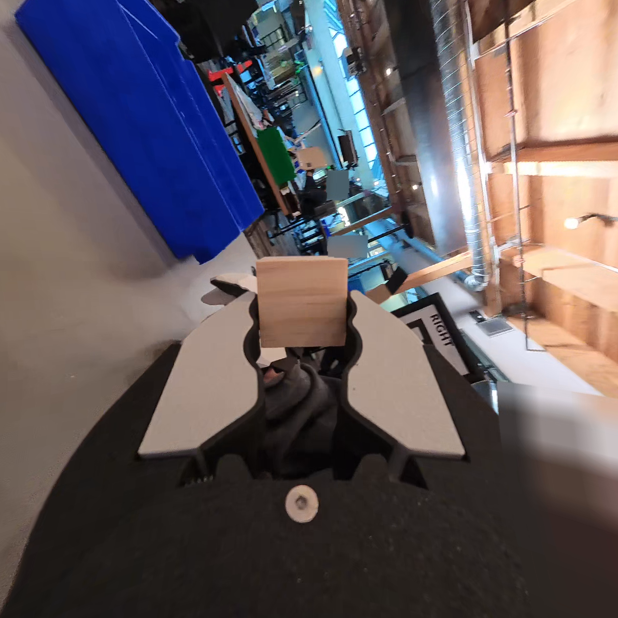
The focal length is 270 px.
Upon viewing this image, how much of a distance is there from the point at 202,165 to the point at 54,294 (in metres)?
0.200

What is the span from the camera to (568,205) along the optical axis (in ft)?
10.211

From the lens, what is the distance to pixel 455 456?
6.0 centimetres

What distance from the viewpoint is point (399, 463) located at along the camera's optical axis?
0.063 m

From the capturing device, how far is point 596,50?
2.323 m

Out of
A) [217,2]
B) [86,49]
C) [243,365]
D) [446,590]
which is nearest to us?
[446,590]

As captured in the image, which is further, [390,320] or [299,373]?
[299,373]

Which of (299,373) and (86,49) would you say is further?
(299,373)

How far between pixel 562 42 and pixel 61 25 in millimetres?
3997

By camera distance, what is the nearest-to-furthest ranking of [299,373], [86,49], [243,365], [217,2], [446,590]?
[446,590] < [243,365] < [86,49] < [299,373] < [217,2]

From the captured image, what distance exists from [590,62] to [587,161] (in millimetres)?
865

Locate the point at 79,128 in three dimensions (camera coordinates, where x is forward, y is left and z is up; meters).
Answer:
(0.293, 0.246, 0.192)

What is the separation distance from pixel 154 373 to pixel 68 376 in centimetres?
16.8

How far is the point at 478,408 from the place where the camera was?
0.071 metres

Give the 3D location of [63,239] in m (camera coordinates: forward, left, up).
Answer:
(0.227, 0.206, 0.057)

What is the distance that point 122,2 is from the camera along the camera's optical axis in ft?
1.059

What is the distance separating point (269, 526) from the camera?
4.5 cm

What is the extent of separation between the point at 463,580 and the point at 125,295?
1.012ft

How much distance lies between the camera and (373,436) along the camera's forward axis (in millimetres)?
66

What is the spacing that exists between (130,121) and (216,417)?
370mm

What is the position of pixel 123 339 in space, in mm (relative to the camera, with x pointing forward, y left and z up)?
(244, 168, -28)

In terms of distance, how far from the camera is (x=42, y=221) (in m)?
0.217
